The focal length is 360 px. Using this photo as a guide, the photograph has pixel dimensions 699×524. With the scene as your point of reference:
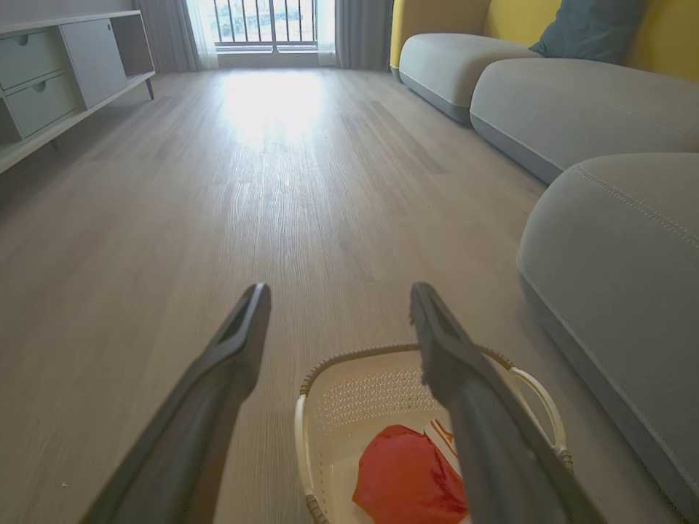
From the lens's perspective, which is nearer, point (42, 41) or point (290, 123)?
point (42, 41)

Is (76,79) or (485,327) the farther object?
(76,79)

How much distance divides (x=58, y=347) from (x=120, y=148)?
1185 millimetres

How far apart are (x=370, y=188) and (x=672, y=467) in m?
1.018

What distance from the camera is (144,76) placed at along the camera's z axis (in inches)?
78.24

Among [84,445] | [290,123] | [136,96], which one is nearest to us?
[84,445]

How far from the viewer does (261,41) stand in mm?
3205

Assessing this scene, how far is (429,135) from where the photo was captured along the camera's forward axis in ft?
5.653

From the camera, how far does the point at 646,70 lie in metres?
1.294

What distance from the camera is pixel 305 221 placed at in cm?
106.7

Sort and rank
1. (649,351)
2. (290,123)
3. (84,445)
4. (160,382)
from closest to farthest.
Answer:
(649,351), (84,445), (160,382), (290,123)

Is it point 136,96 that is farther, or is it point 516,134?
point 136,96

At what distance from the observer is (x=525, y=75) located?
1.298m

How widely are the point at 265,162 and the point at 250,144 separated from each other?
0.235 m

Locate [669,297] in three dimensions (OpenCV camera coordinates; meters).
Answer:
(0.385, 0.043, 0.417)

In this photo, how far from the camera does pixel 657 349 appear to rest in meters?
0.433

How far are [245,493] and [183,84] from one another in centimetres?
289.6

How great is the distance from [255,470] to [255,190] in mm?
922

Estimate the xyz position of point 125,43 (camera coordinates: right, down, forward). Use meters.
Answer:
(-1.215, -1.187, 1.859)

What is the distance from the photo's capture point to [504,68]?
1424 mm

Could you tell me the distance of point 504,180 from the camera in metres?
1.322

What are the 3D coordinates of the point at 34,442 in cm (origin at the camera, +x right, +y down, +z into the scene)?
(-49.7, 28.7, 54.8)

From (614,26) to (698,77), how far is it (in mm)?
401
